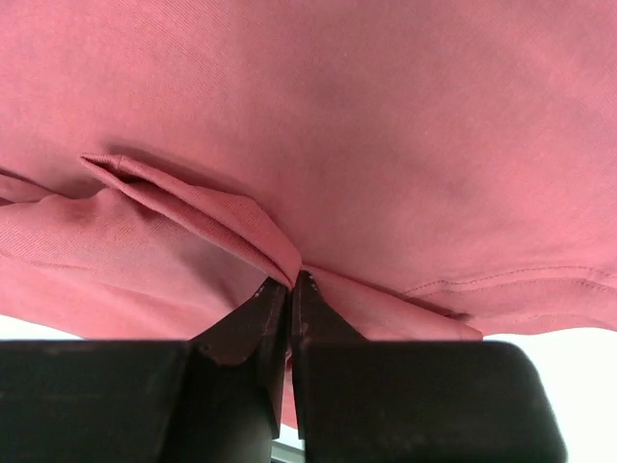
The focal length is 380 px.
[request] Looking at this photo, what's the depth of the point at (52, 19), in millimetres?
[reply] 98 mm
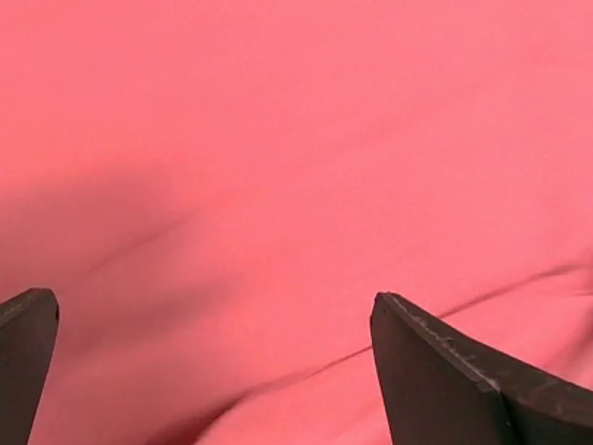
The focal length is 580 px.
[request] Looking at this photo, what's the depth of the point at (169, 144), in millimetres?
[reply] 242 mm
